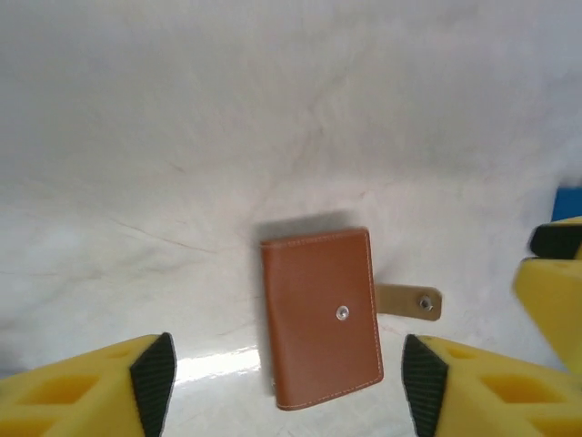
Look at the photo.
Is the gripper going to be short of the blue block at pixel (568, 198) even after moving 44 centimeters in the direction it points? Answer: no
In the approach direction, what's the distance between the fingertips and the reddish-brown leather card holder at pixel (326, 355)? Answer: approximately 95 millimeters
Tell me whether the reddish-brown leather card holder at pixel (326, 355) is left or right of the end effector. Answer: right
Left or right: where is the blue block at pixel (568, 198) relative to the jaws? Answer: right
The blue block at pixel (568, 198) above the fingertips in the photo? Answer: yes
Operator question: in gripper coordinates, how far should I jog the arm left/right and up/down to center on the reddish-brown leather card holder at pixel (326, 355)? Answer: right by 25 millimeters, down by 102 millimeters
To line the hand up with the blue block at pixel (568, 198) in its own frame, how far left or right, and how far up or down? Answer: right by 285 millimeters, down by 64 millimeters
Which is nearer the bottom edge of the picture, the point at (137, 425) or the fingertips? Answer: the point at (137, 425)
